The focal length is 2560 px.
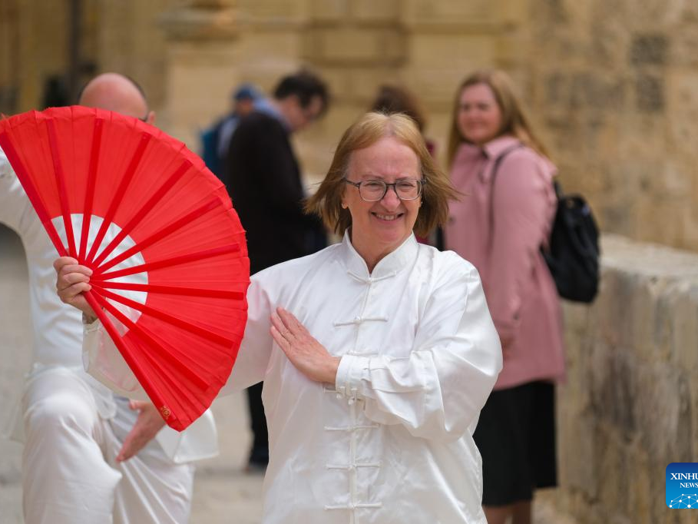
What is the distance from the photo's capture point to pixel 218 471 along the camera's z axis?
12678 mm

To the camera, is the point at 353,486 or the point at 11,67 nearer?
the point at 353,486

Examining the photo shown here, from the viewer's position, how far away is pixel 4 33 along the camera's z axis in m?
47.8

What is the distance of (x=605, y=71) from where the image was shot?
78.2 ft

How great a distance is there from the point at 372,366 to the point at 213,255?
0.62 m

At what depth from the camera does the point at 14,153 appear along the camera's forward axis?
661cm

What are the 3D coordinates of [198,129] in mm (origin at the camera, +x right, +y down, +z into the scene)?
(-1256, -1106, 21369)

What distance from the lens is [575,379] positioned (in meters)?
11.3

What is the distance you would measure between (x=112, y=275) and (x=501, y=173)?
3353 mm

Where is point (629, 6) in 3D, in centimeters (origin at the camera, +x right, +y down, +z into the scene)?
(258, -235, 2363)

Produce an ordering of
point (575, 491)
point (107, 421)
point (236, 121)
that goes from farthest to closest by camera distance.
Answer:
point (236, 121) → point (575, 491) → point (107, 421)

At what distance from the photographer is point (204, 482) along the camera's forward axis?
482 inches

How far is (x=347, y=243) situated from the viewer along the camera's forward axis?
6.43 metres

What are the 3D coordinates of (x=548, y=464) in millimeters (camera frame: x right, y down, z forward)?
(785, 796, 10072)

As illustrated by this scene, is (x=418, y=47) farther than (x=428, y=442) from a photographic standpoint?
Yes

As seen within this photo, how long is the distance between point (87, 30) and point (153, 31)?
623 inches

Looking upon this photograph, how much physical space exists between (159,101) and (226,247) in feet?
59.8

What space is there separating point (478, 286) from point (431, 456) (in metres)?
0.48

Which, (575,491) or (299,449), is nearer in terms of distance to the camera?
(299,449)

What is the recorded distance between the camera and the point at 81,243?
6390mm

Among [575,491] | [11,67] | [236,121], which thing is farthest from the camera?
[11,67]

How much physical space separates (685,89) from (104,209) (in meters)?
17.9

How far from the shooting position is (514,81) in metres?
23.4
